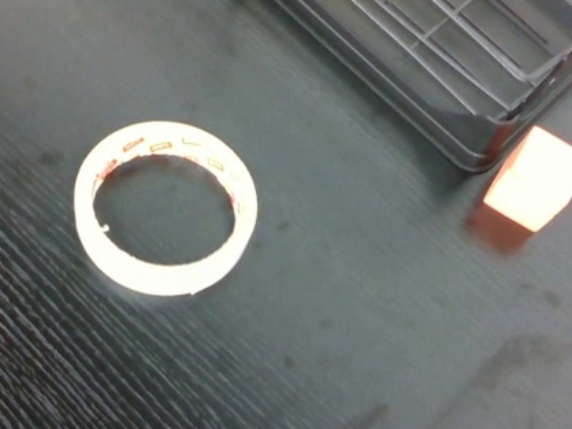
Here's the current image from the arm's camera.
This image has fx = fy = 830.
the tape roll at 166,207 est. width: 4 inches
